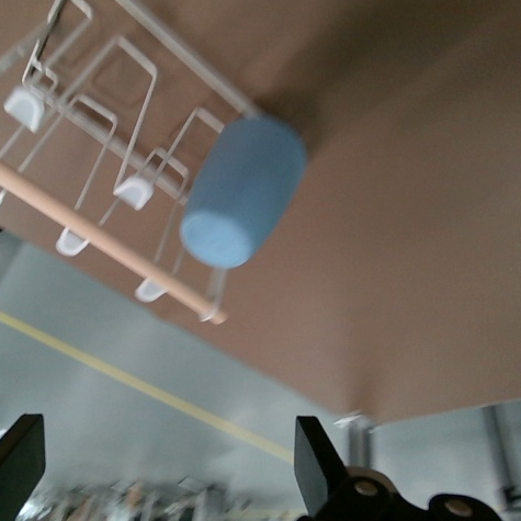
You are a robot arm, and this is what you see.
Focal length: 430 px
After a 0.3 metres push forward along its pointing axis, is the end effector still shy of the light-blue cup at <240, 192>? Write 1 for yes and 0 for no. 0
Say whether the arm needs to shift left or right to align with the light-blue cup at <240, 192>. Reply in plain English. I'd say right.
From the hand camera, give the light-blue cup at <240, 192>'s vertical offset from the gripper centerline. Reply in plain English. 0.099 metres up relative to the gripper axis.
